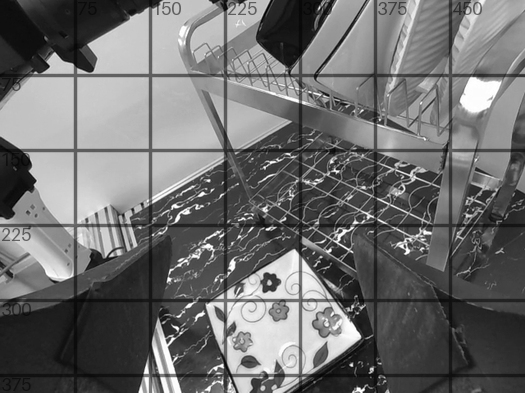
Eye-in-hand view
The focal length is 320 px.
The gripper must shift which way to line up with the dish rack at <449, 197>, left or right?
right
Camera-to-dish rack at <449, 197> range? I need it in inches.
10.8
